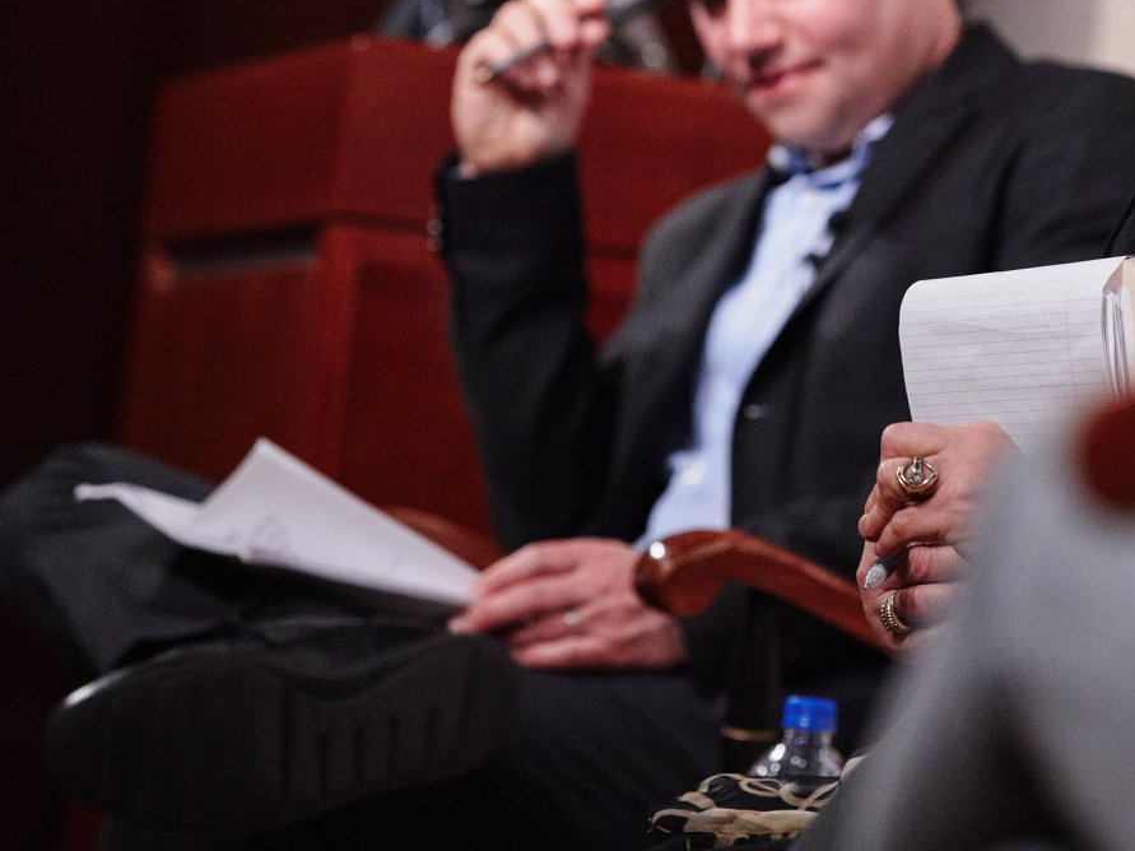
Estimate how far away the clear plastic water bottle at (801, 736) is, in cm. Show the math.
Edge pixels: (749, 769), (842, 768)
Actual size ≈ 4.7 cm
Size in the image = √((842 − 749)² + (769 − 768)²) = 93 px
Focal length ≈ 8550 px
Distance = focal length × actual size / size in the image = 8550 × 4.7 / 93 = 432.1 cm
